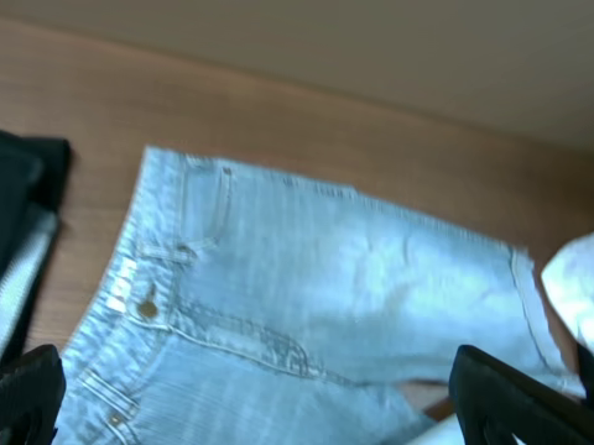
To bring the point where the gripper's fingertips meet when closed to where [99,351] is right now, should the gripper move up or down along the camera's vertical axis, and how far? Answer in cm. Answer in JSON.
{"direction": "down", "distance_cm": 7.8}

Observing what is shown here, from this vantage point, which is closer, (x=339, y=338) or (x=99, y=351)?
(x=99, y=351)

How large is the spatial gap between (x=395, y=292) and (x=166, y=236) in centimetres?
26.8

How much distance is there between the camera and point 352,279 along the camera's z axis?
46.4 centimetres

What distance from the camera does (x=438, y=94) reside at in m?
0.625

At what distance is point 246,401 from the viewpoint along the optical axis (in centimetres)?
36.0

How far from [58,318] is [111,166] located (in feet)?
0.548

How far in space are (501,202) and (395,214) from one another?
0.677 ft

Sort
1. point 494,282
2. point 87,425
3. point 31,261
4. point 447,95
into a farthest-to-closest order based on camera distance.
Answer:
point 447,95, point 494,282, point 31,261, point 87,425

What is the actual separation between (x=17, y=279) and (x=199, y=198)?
191mm

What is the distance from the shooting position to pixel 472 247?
0.563 m

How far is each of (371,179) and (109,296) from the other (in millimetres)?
358

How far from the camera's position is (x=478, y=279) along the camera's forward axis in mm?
540

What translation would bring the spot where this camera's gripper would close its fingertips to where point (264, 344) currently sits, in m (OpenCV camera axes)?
(-0.023, 0.085, 0.296)

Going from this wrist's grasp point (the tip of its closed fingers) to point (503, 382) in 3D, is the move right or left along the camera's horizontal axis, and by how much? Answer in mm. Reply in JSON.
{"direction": "right", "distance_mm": 49}

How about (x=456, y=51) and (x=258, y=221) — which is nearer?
(x=258, y=221)

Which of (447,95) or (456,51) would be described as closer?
(456,51)

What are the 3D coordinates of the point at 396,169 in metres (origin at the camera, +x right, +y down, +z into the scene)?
(0.138, -0.074, 0.578)

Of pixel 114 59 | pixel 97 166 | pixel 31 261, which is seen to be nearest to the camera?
pixel 31 261

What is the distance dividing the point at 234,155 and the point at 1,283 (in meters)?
0.275

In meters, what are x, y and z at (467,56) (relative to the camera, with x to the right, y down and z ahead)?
(0.228, -0.225, 0.562)

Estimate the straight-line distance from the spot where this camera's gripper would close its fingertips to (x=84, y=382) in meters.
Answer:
0.294

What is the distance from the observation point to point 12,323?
0.979ft

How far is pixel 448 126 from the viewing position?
672mm

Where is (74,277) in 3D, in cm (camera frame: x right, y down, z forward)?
(-20.3, 5.0, 34.9)

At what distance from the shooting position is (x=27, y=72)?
0.424 metres

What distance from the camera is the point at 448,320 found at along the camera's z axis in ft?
1.610
